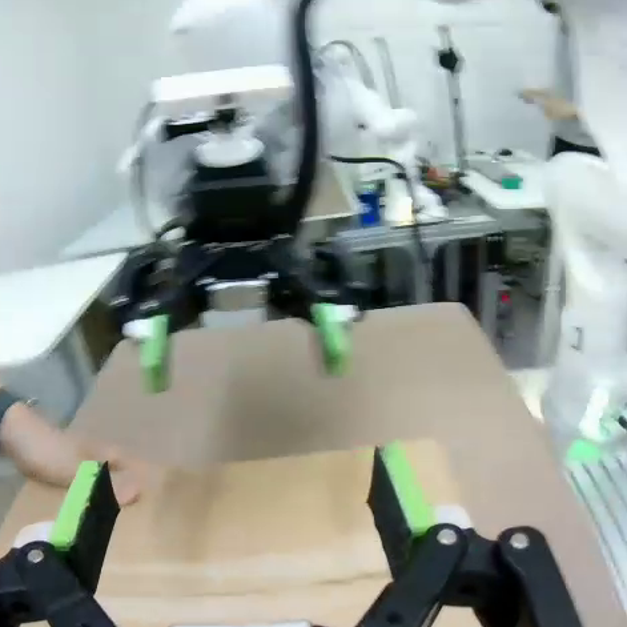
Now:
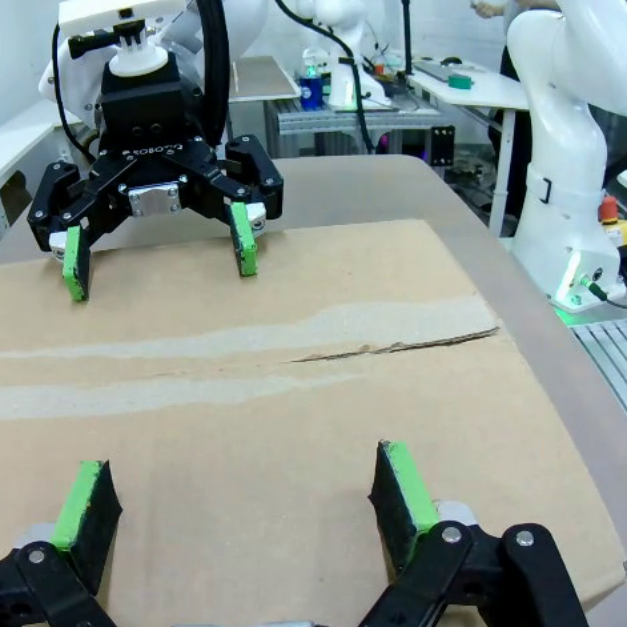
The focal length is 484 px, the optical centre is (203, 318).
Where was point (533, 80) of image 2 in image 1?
[567, 233]
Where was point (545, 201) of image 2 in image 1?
[576, 348]
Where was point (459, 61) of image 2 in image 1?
[510, 153]
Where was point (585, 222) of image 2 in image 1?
[614, 362]
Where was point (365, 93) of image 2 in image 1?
[419, 207]
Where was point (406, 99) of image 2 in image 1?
[460, 205]
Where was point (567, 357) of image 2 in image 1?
[568, 523]
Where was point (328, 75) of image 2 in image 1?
[384, 188]
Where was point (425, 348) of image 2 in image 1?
hidden
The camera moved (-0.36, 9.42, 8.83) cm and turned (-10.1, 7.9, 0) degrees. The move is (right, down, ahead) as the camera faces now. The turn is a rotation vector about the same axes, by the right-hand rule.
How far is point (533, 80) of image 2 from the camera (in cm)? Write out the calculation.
Match in image 1: (567, 233)
Lens distortion: too large to triangulate
Estimated depth ≈ 46.7 cm
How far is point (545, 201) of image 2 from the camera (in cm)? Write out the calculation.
Match in image 1: (576, 348)
Lens distortion: too large to triangulate
Estimated depth ≈ 50.3 cm
